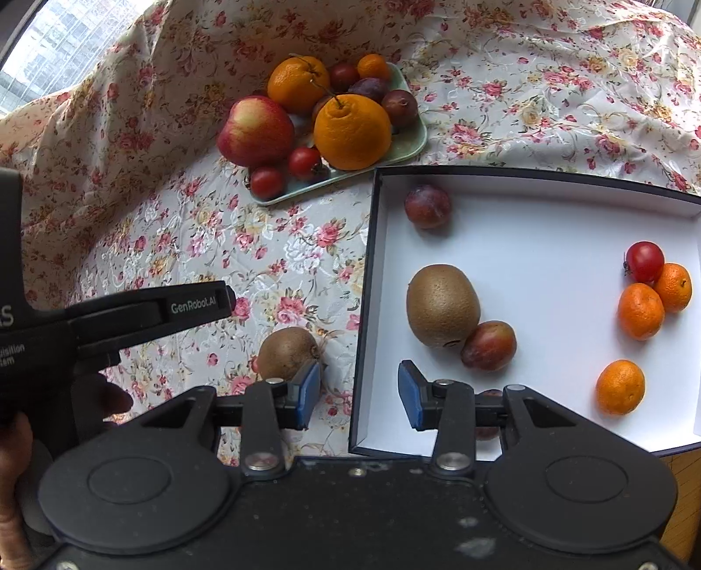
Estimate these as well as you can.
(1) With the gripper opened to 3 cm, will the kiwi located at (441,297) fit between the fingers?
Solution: no
